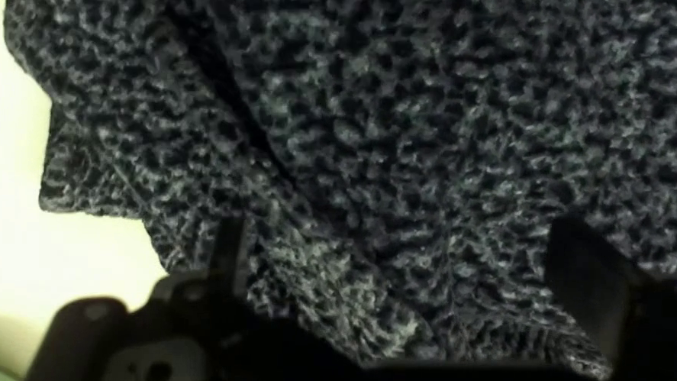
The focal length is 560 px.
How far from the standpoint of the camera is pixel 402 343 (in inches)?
10.10

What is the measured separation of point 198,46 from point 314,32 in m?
0.07

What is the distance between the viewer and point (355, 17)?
22.2cm

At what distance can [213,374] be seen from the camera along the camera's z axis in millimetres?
109

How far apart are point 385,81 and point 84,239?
0.982 feet

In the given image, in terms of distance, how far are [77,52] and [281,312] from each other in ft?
0.59

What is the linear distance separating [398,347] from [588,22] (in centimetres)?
16.2

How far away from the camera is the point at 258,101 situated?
0.23m

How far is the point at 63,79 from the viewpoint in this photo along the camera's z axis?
28.3 cm

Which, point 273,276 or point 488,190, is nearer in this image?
point 488,190

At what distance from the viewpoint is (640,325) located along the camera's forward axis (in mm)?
103

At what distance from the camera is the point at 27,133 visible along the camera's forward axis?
14.83 inches

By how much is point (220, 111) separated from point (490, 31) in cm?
11.6

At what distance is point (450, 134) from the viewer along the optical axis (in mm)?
232

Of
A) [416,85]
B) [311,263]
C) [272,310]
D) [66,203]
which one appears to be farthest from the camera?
[66,203]

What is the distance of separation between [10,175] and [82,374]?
14.43 inches

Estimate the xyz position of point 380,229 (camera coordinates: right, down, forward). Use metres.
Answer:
(0.018, 0.017, 0.246)

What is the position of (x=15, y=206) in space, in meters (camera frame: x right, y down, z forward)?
(-0.245, 0.013, 0.406)

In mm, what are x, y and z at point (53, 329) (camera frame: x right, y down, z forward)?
(-51, 25, 97)

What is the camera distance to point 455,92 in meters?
0.23

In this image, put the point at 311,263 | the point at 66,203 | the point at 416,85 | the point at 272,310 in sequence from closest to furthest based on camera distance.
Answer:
the point at 416,85
the point at 311,263
the point at 272,310
the point at 66,203

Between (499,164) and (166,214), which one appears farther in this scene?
(166,214)

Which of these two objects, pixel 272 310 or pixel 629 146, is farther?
pixel 272 310
